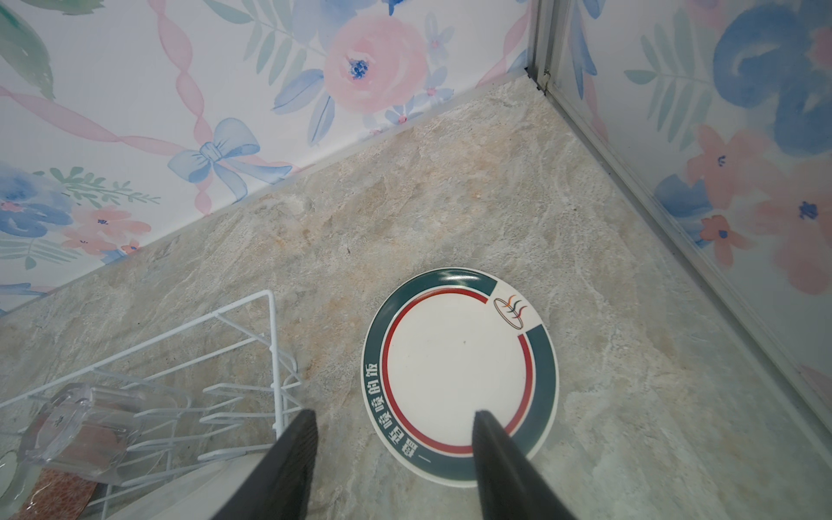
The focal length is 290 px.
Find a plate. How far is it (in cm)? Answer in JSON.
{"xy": [457, 356], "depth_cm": 28.9}
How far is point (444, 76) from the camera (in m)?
0.437
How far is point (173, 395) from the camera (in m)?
0.377
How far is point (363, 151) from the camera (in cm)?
45.2
